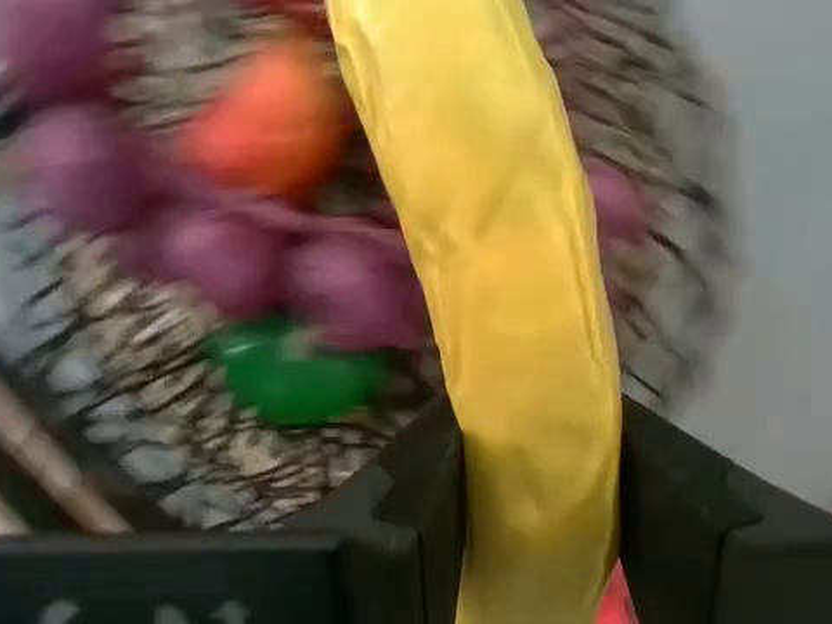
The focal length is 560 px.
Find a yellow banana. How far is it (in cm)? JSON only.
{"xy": [505, 260], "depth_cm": 8.2}
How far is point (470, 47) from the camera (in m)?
0.079
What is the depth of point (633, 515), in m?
0.084
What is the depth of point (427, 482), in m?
0.068
